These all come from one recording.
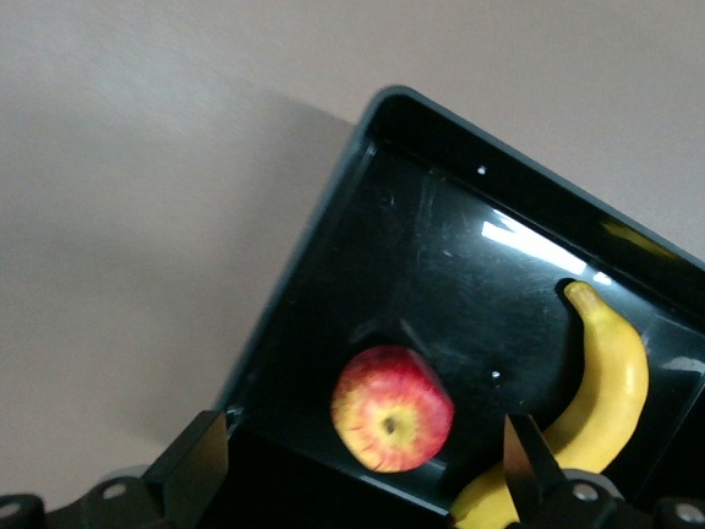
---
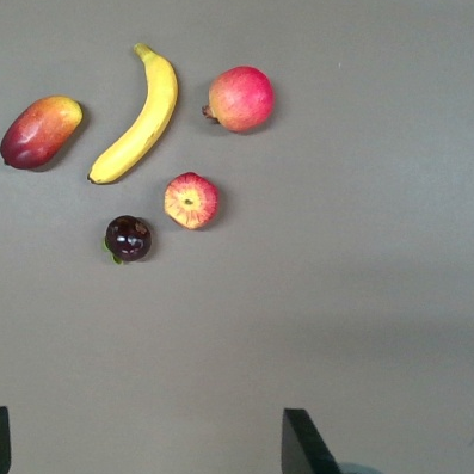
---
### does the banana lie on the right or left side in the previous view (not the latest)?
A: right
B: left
A

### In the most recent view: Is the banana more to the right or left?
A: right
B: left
B

